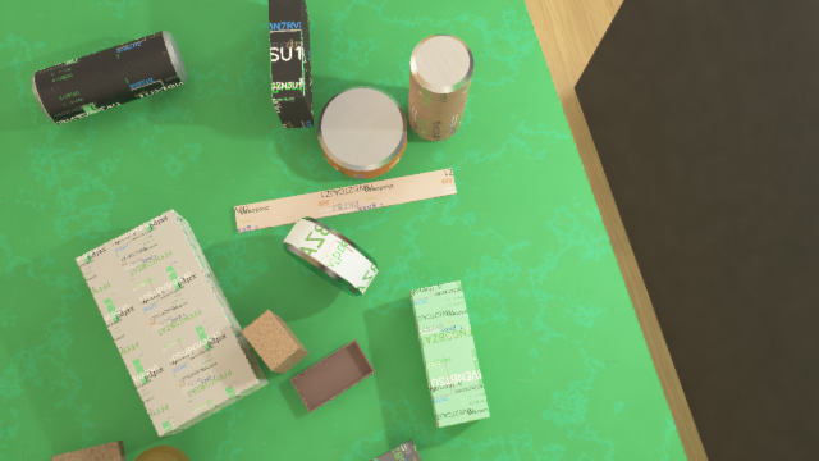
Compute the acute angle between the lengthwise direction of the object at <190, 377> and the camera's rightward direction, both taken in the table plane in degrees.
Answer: 61°
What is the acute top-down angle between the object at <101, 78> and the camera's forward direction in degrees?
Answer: 66°
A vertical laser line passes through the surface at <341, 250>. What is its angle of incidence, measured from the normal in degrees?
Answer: 15°
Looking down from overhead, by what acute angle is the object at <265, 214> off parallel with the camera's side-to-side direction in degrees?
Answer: 11°
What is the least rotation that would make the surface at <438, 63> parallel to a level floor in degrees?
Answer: 0°
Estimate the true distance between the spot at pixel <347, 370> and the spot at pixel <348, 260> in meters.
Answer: 0.119 meters
